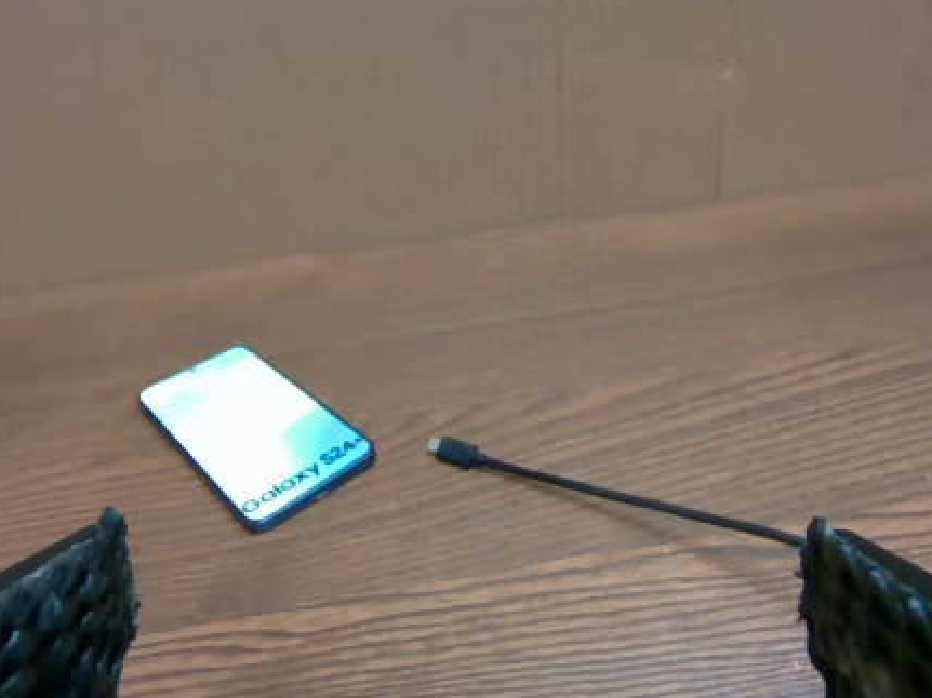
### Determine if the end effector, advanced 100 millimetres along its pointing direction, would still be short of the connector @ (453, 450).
yes

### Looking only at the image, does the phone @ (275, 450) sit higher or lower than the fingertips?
higher

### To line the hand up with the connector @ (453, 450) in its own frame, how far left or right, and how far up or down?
left: 0.9 centimetres, then down: 15.6 centimetres

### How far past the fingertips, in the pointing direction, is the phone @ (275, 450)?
approximately 23.2 centimetres

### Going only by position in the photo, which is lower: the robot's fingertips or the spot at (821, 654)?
the spot at (821, 654)

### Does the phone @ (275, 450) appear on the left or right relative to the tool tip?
left

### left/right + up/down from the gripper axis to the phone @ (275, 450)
left: 10.4 centimetres, then down: 15.9 centimetres

